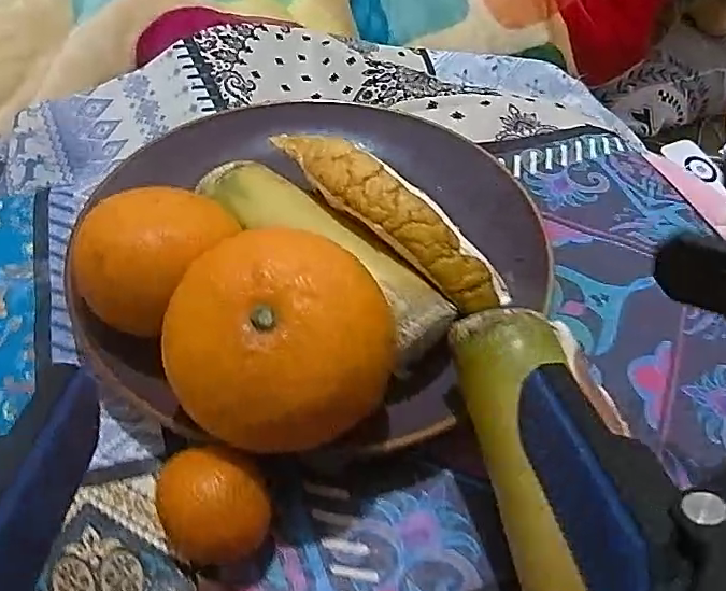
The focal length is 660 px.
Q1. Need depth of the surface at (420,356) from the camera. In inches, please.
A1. About 9.0 in

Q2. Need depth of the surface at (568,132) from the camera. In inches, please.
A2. About 13.7 in

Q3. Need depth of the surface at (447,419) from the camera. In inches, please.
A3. About 8.3 in

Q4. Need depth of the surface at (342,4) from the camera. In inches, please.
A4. About 20.7 in

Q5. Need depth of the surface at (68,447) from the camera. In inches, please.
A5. About 3.6 in

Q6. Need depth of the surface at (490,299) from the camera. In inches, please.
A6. About 9.1 in

